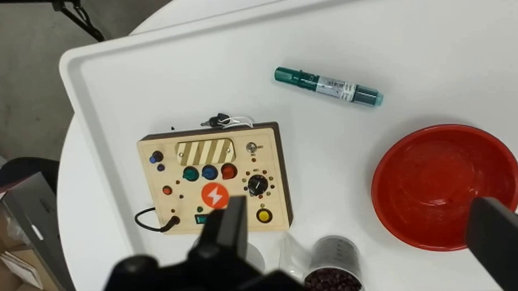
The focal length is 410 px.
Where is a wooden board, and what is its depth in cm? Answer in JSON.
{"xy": [203, 152], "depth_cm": 53.7}
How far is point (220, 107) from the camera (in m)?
0.542
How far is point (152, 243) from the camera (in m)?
0.652
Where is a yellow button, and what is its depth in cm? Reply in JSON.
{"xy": [265, 216], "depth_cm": 56.0}
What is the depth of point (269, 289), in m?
0.092
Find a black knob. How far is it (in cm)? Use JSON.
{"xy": [257, 185], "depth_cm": 54.0}
